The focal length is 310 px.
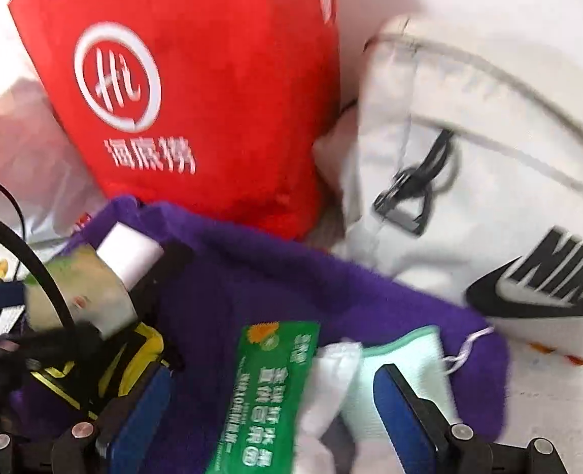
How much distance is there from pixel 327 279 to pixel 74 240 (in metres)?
0.228

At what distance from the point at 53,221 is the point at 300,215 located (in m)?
0.271

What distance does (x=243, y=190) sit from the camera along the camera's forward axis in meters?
0.208

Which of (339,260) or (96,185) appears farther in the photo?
(96,185)

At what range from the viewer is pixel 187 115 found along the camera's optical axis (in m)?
0.176

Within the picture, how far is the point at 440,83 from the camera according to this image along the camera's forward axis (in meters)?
0.143

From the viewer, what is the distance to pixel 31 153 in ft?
0.757

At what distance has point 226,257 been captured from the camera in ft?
0.774

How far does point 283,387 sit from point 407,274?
104mm

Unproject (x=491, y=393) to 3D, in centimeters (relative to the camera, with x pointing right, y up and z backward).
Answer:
(11.8, -8.4, -13.5)

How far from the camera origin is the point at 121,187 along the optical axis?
0.267 m

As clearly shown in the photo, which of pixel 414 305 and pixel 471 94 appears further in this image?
pixel 414 305

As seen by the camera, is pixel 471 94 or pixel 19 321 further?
pixel 19 321

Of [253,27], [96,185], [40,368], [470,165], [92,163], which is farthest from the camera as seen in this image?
[96,185]

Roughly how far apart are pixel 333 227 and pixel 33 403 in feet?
0.897

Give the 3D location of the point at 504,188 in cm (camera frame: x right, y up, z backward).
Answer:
(11.5, 3.1, -13.9)

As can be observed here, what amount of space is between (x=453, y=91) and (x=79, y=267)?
0.733 feet

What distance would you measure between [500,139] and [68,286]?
0.781ft

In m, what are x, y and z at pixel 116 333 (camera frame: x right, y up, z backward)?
(-0.091, -0.047, -0.137)

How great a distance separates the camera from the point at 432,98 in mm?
148

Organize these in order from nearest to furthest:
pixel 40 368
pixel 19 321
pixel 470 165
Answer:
pixel 40 368 → pixel 470 165 → pixel 19 321

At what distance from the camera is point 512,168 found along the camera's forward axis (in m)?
0.135

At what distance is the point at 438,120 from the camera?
149 millimetres
